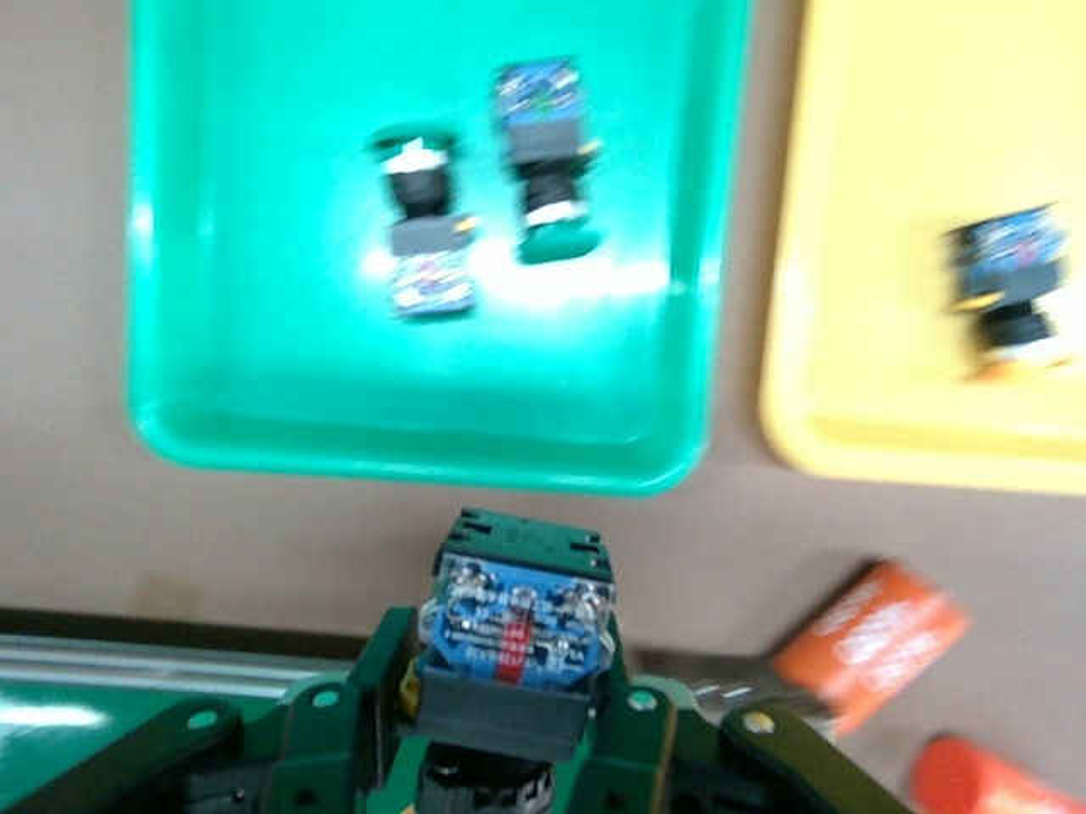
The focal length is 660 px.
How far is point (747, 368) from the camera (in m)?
0.320
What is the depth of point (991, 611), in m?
0.348
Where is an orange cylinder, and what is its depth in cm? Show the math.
Location: (891, 623)
Edge pixels: (814, 694), (932, 587)
Size in pixels = √((932 - 814)² + (694 - 587)²) = 159 px
Physical size ≈ 7.6 cm
Depth = focal length × physical size / size in pixels = 660 × 7.6 / 159 = 31.5 cm
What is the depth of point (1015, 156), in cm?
31.6
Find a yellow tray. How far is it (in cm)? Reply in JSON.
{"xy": [940, 119], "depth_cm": 31.1}
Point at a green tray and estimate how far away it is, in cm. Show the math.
Location: (277, 363)
Edge pixels: (131, 242), (720, 247)
Size in pixels = √((720 - 131)² + (247 - 242)²) = 589 px
Physical size ≈ 25.0 cm
Depth = focal length × physical size / size in pixels = 660 × 25.0 / 589 = 28.0 cm
